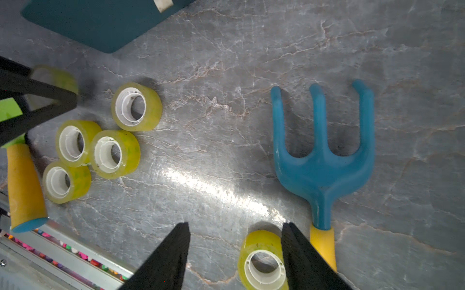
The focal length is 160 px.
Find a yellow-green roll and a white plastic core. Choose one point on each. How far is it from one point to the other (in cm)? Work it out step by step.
Yellow-green roll: at (110, 169), depth: about 17.0 cm
White plastic core: at (128, 95), depth: about 16.5 cm
Gap in the image plane: about 7.5 cm
Depth gap = 17.0 - 16.5 = 0.5 cm
Straight-line distance = sqrt(gap in the image plane^2 + depth gap^2) = sqrt(7.5^2 + 0.5^2) = 7.5 cm
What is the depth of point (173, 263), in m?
0.07
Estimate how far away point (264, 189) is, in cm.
15.6
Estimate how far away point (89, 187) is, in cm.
19.6
